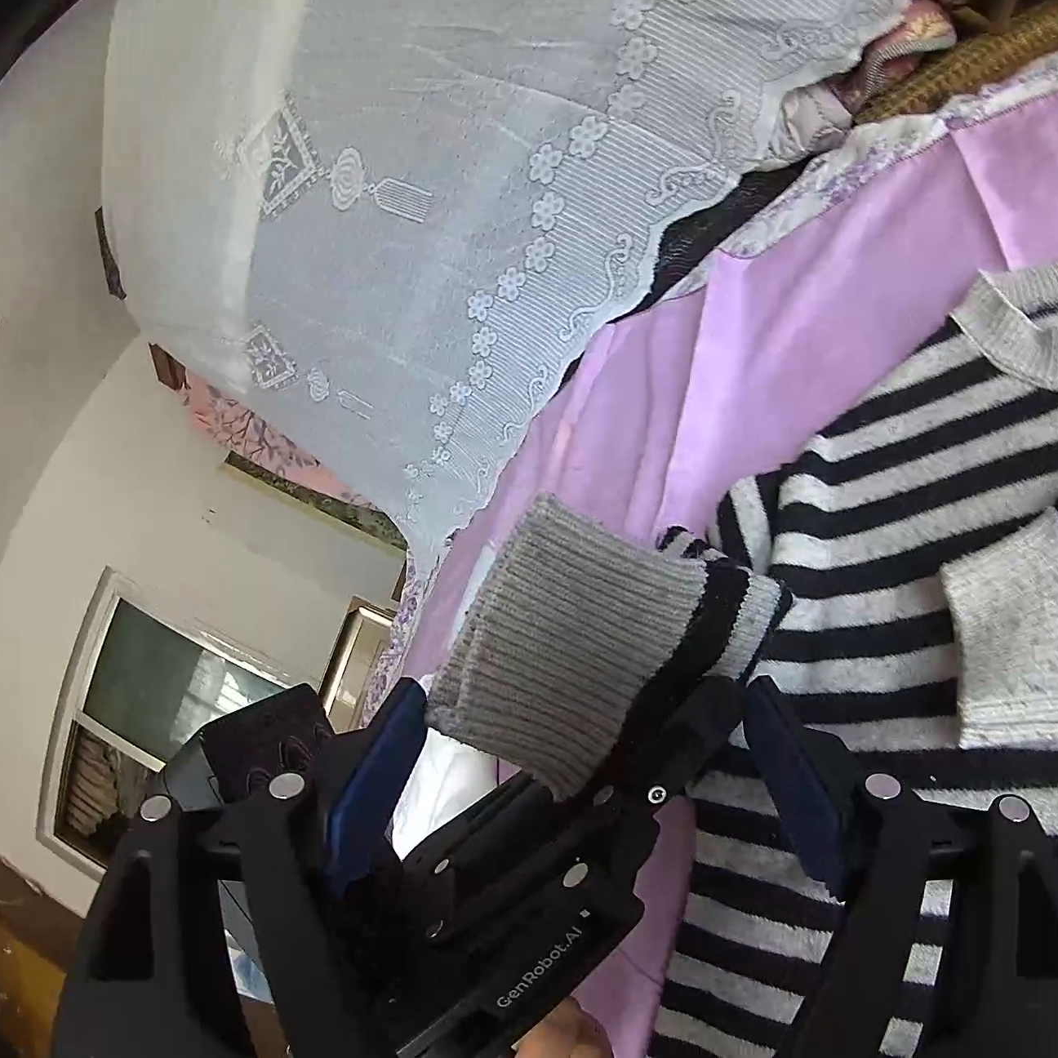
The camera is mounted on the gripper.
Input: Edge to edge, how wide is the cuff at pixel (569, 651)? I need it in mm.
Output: It measures about 60 millimeters.
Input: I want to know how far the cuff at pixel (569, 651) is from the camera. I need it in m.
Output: Somewhere near 0.123 meters.
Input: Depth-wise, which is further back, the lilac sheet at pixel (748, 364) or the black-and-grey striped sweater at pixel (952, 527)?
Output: The lilac sheet is the farther one.
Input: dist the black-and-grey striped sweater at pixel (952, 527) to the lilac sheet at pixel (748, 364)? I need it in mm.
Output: Roughly 209 millimeters.
